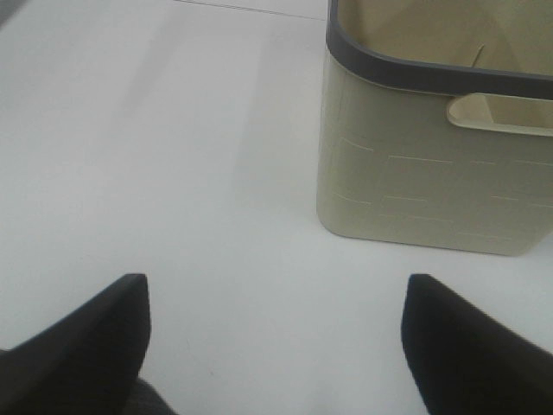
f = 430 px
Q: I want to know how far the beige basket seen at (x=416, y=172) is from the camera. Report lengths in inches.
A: 13.0
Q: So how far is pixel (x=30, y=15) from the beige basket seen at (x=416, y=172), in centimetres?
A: 63.7
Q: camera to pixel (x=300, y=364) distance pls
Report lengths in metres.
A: 0.350
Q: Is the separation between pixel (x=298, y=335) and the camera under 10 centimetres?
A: nope
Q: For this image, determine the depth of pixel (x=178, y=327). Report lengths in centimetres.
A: 36.5
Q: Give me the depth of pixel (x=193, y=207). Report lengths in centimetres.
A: 44.5
